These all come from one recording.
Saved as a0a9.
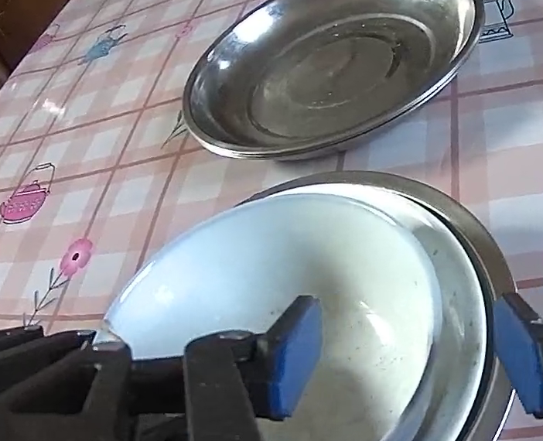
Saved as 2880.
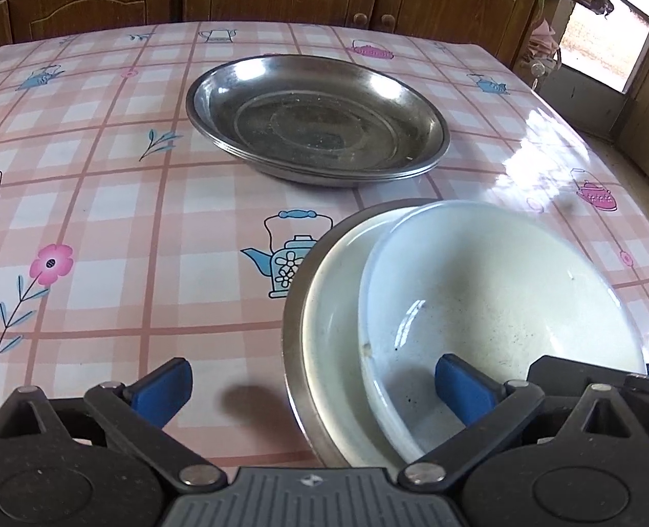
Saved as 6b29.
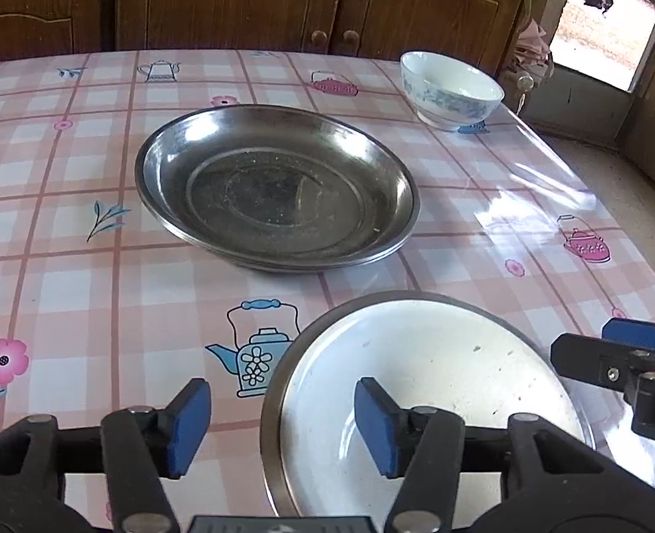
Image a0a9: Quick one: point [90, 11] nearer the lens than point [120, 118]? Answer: no
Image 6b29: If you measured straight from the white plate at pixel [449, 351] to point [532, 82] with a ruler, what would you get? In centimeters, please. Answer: Approximately 82.5 centimetres.
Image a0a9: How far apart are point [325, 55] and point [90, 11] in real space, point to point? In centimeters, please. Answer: It comes to 46.5 centimetres.
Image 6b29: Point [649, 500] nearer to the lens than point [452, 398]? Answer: yes
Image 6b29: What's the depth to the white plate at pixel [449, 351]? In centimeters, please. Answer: The depth is 22.8 centimetres.
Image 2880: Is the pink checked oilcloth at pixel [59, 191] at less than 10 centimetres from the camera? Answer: no
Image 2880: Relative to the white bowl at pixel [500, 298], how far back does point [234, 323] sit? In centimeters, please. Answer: Estimated 3.0 centimetres.
